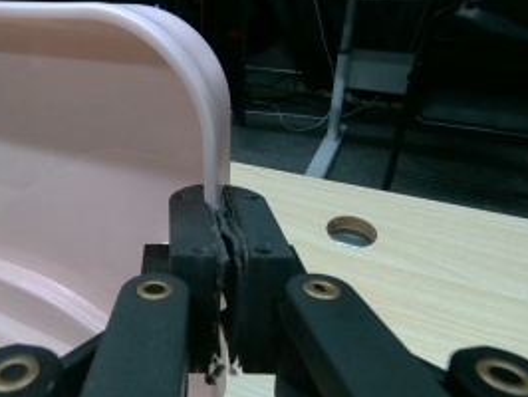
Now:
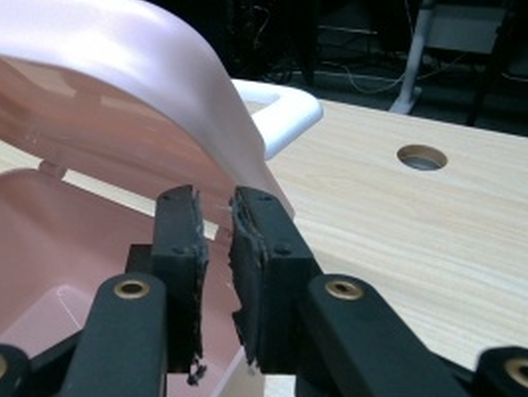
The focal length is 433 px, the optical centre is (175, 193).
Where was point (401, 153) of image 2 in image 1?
[331, 226]
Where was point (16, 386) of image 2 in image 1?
on the gripper
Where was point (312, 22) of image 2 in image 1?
[240, 65]
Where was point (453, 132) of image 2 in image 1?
[378, 199]
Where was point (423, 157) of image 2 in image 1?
[353, 229]
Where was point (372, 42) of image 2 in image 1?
[297, 81]
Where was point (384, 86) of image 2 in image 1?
[312, 124]
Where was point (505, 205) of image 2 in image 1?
[438, 286]
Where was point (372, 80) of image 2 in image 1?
[300, 118]
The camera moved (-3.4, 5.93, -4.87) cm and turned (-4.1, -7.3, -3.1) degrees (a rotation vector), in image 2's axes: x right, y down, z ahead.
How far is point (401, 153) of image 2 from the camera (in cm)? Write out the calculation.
In image 1: (331, 226)
Lens distortion: small
Without the rotation = (331, 226) rotated by (4.1, 7.3, 3.1) degrees = (395, 206)
Parallax in y = 206 - 153 = 53 px
Pixels from centre = 206 - 193 = 13 px
Depth = (focal length * move down - pixels from centre * move ahead) / parallax = (433 * 5.93 - 13 * (-4.87)) / 53 = (2567.69 - (-63.31)) / 53 = 2631 / 53 = 49.6 cm
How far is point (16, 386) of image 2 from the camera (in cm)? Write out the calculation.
In image 1: it moves with the camera, so can't triangulate
Depth: about 5.3 cm
